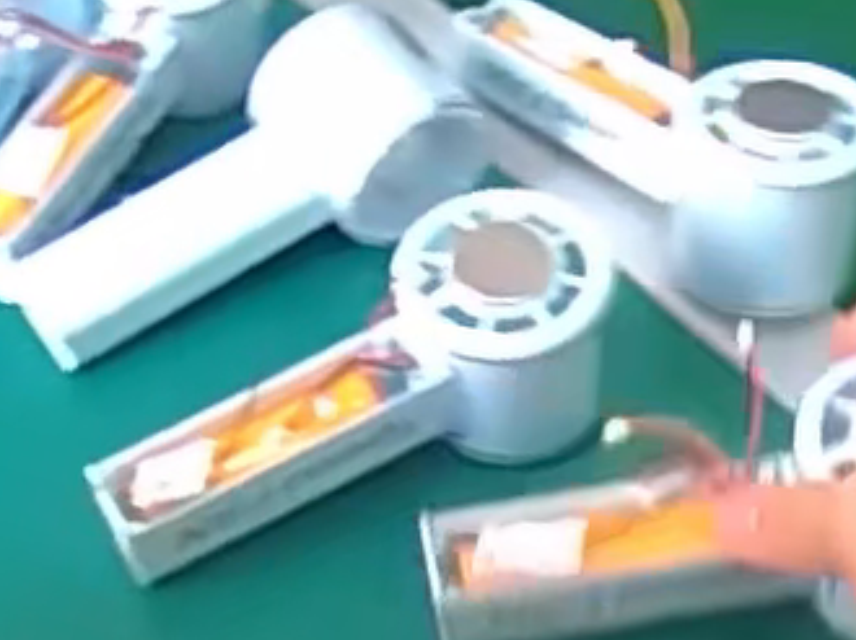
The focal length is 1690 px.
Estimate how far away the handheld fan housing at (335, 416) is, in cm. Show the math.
Edge pixels: (87, 469), (611, 303)
Real size: about 15.0 cm
Apparent size = sqrt((611 - 87)^2 + (469 - 303)^2) = 550 px
Depth = focal length * real size / apparent size = 1690 * 15.0 / 550 = 46.1 cm
